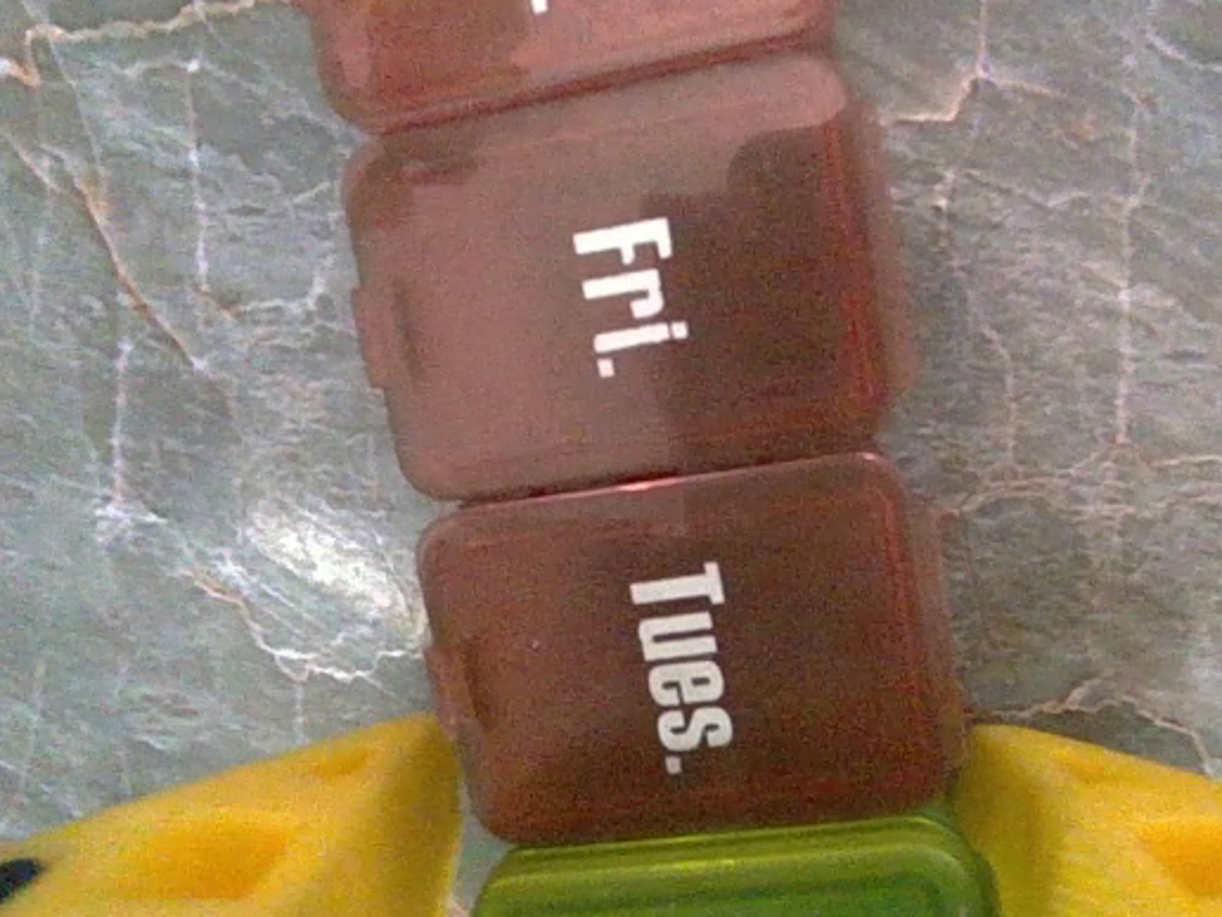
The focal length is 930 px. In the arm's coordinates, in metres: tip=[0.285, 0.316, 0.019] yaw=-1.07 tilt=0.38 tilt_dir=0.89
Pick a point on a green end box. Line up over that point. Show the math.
Green end box: at (877, 903)
Where the gripper would land: (719, 764)
Offset right in the image ~ 0.015 m
Offset up in the image ~ 0.001 m
Image right, in the arm's axes = (cos(yaw), sin(yaw)) = (cos(-1.07), sin(-1.07)) = (0.480, -0.877)
Image up, in the arm's axes = (-sin(yaw), cos(yaw)) = (0.877, 0.480)
Move = offset right * image right + offset up * image up = 0.015 * (0.480, -0.877) + 0.001 * (0.877, 0.480) = (0.008, -0.013) m
Target = tip + move = (0.285, 0.316) + (0.008, -0.013) = (0.293, 0.303) m
Length of the move = sqrt(0.008**2 + (-0.013)**2) = 0.015 m
Lined up before moving (within 0.02 m)? 0.015 < 0.02, so yes
